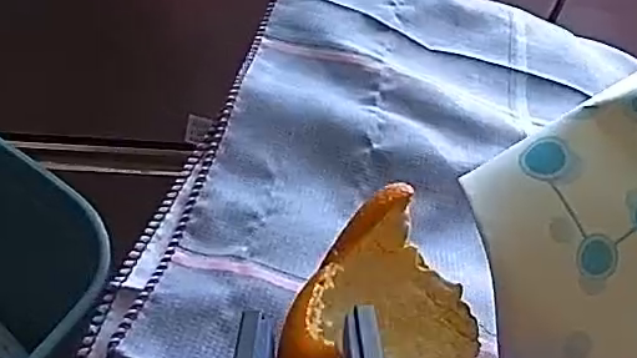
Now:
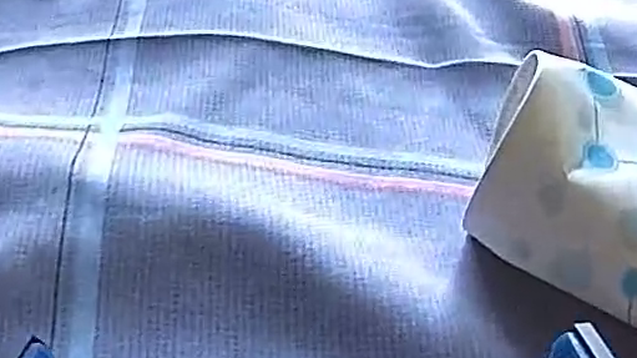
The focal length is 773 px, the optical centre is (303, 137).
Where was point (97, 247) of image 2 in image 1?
hidden
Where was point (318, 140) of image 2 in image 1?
hidden
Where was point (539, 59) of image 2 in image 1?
out of view
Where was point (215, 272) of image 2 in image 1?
hidden
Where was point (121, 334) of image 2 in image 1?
hidden
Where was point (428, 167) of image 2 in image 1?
out of view
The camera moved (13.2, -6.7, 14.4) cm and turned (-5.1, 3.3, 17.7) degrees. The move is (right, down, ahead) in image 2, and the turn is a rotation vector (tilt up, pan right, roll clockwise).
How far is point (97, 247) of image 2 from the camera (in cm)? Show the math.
Match in image 1: hidden, so can't triangulate
Estimated depth ≈ 18.5 cm
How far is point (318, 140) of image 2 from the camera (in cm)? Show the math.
Match in image 1: hidden, so can't triangulate
Estimated depth ≈ 23.4 cm
